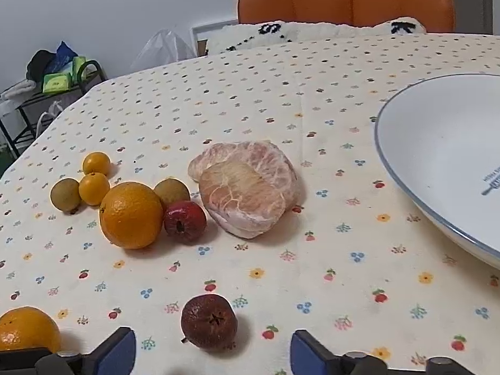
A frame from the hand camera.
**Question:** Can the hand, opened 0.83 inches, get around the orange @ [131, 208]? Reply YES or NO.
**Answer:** NO

